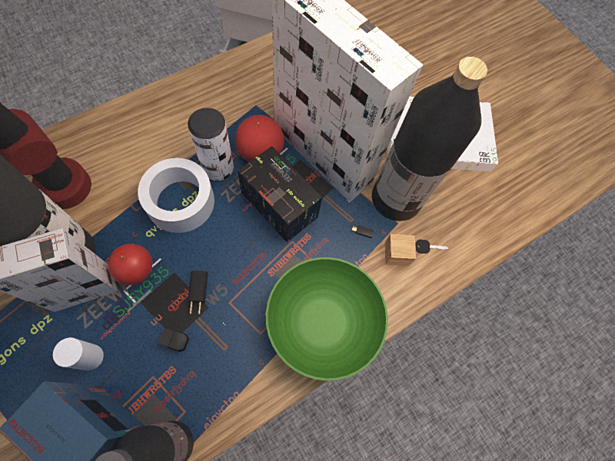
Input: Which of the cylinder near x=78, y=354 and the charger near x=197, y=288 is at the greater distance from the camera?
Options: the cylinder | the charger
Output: the charger
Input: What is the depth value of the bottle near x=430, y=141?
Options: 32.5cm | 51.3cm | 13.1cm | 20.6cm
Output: 51.3cm
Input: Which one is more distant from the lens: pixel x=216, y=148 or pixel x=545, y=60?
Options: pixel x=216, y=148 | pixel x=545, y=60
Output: pixel x=545, y=60
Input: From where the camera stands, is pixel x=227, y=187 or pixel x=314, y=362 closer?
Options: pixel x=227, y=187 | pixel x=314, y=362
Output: pixel x=314, y=362
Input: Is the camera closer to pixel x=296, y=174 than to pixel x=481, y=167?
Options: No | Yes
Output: Yes
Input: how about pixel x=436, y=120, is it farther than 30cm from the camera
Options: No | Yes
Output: Yes
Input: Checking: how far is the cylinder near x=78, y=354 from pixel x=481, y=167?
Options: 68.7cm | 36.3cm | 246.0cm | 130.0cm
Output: 68.7cm
